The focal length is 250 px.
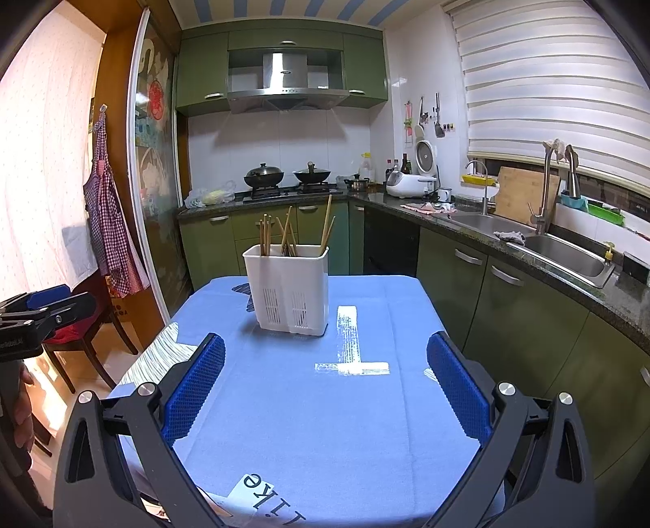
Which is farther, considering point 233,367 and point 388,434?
point 233,367

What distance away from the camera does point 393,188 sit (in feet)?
5.056

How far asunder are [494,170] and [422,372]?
1.411 m

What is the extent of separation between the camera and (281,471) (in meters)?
0.214

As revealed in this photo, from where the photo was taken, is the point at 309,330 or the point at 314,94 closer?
the point at 309,330

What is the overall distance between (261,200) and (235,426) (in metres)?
1.636

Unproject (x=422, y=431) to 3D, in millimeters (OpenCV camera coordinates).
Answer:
(127, 208, 250)

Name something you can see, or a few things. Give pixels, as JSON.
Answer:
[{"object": "steel sink", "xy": [569, 260]}]

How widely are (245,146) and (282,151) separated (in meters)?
0.341

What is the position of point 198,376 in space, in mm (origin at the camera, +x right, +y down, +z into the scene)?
(-49, 43, 84)

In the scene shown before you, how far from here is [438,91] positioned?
1303mm

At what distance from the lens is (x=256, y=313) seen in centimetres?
46.5

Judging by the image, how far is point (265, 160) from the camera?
2059mm

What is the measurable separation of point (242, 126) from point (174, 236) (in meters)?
1.145

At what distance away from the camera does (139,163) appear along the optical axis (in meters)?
0.989

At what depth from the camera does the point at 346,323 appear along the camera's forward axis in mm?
488

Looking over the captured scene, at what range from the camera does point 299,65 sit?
1547 millimetres

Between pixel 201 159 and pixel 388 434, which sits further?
pixel 201 159
